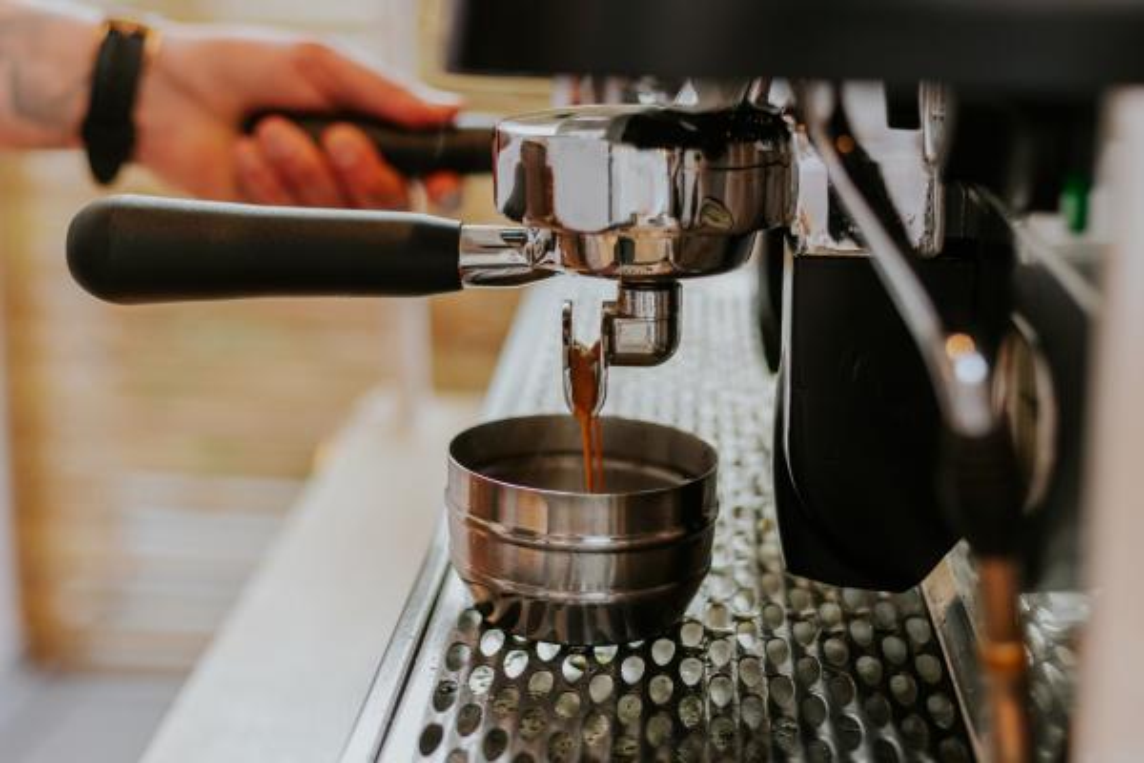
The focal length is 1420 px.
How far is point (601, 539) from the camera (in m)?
0.558
